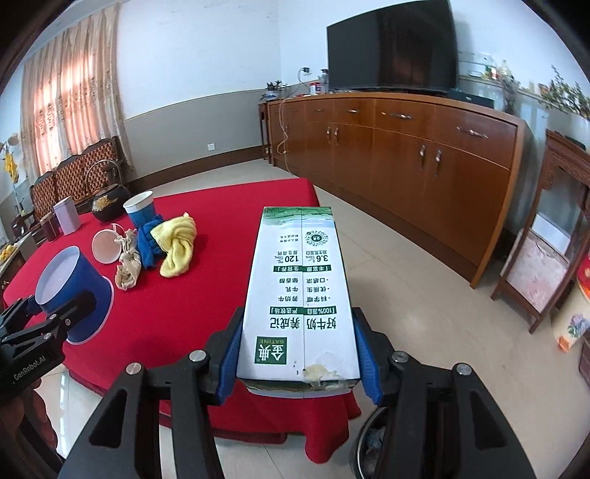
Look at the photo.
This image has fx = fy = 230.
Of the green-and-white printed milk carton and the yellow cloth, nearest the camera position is the green-and-white printed milk carton.
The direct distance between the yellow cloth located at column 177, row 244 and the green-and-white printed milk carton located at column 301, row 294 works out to 27.8 centimeters.
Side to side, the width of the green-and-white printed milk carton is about 5.1 centimeters.
